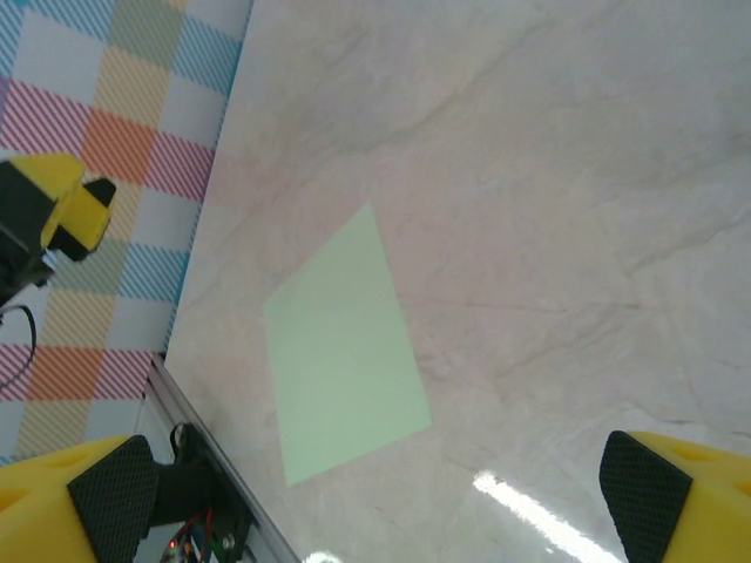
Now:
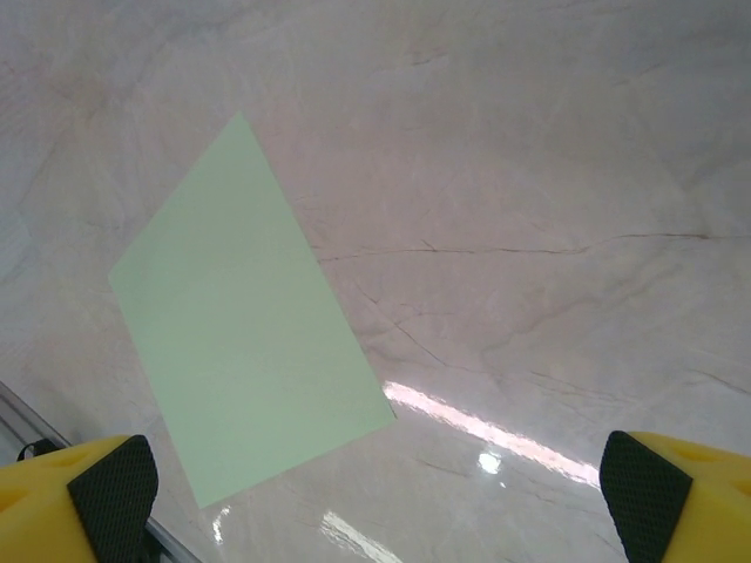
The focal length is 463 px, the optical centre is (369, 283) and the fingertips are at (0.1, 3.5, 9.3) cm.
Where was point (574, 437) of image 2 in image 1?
[547, 444]
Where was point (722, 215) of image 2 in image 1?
[648, 293]
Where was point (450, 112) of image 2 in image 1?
[494, 215]
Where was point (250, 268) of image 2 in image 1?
[356, 307]
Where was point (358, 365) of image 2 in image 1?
[414, 381]
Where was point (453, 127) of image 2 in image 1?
[495, 224]
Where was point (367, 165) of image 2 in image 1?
[440, 244]
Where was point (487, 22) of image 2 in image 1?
[521, 163]
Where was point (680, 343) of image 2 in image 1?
[618, 379]
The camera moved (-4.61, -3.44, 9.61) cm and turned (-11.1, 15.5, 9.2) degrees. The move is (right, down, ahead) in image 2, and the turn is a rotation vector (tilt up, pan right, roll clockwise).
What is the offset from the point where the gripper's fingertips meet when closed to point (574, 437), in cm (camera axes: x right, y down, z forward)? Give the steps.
Match in image 1: (547, 444)
Lens distortion: small
Without the rotation = (547, 444) rotated by (11.1, -15.5, -9.2) degrees = (424, 324)
Shift in x = 424 - 574 = -150 px
Pixels from centre = 424 - 369 = 55 px
Depth = (focal length * move right - pixels from centre * move ahead) / shift = (463 * (-4.61) - 55 * 9.61) / (-150) = (-2134.43 - 528.55) / (-150) = -2662.98 / (-150) = 17.8 cm
Right of the camera = (x - centre x) * depth / focal length = (574 - 369) * 17.8 / 463 = 7.9 cm
Down from the camera = (y - centre y) * depth / focal length = (437 - 283) * 17.8 / 463 = 5.9 cm
Offset = (right, down, depth) - fingertips = (7.9, 5.9, 17.8) - (0.1, 3.5, 9.3) = (7.8, 2.4, 8.5) cm
Is that point where the fingertips would close? no
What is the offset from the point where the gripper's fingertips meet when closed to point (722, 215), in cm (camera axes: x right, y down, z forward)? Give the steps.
Match in image 1: (648, 293)
Lens distortion: small
Without the rotation = (648, 293) rotated by (11.1, -15.5, -9.2) degrees = (494, 175)
Shift in x = 494 - 722 = -228 px
Pixels from centre = 494 - 369 = 125 px
Depth = (focal length * move right - pixels from centre * move ahead) / shift = (463 * (-4.61) - 125 * 9.61) / (-228) = (-2134.43 - 1201.25) / (-228) = -3335.68 / (-228) = 14.6 cm
Right of the camera: about 11.3 cm
Down from the camera: about -2.2 cm
Offset = (right, down, depth) - fingertips = (11.3, -2.2, 14.6) - (0.1, 3.5, 9.3) = (11.2, -5.7, 5.3) cm
Is that point where the fingertips would close? no
